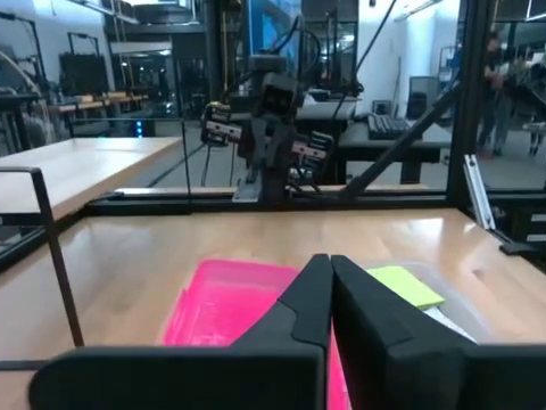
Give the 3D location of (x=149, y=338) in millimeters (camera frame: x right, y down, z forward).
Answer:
(-121, 132, 370)

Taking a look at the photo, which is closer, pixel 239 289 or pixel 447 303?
pixel 447 303

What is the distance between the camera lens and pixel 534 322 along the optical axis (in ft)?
1.177

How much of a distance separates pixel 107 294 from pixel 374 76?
378.9 cm

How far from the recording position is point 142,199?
77.0cm

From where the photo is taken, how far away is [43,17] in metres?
3.792

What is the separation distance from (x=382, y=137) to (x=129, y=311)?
2.878 ft

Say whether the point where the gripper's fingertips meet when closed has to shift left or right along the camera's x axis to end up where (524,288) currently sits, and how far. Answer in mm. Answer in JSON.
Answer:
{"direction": "right", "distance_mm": 286}

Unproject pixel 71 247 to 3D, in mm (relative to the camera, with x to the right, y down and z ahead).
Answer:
(-313, 67, 591)

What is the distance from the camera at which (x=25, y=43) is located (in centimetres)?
374.7

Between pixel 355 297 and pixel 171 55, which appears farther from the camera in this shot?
pixel 171 55

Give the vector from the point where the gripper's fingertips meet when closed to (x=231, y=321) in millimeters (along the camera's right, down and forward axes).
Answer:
(-59, 100, 271)

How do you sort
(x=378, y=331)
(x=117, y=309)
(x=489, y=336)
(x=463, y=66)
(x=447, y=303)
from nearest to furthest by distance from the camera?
(x=378, y=331), (x=489, y=336), (x=447, y=303), (x=117, y=309), (x=463, y=66)

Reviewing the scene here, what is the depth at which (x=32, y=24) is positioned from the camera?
3.764 metres

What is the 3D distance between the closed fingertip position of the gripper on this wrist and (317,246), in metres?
0.455

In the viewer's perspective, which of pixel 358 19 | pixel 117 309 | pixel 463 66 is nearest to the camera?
pixel 117 309

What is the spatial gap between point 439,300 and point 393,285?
0.155 ft

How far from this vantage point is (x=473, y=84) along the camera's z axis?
0.638 m

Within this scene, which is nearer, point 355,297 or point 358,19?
point 355,297

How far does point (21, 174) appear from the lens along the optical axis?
0.413 meters

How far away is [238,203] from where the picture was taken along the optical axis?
2.365 ft

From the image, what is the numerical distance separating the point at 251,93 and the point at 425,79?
360.0 cm

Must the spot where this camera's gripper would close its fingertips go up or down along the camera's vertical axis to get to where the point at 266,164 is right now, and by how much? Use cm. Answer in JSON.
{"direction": "up", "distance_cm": 7.1}

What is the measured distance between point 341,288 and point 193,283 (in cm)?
31.6

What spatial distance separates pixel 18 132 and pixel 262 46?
331.6 cm

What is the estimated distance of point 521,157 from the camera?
11.918 ft

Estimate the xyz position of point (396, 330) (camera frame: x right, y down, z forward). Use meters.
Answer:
(0.021, 0.021, 0.061)
